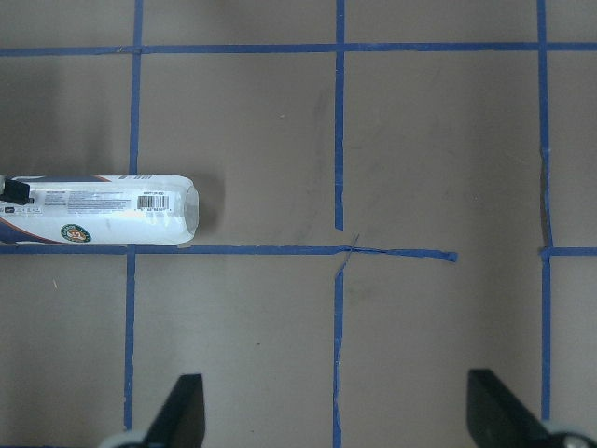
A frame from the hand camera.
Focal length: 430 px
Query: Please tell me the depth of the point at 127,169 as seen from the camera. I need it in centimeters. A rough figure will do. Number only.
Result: 51
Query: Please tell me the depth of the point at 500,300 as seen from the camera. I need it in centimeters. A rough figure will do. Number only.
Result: 49
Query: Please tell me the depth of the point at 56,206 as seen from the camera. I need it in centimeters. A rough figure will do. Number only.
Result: 44
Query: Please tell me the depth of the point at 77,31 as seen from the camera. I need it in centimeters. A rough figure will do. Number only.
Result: 51
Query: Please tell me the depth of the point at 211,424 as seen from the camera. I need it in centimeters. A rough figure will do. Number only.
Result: 50
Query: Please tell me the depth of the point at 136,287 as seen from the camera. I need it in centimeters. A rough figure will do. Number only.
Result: 50
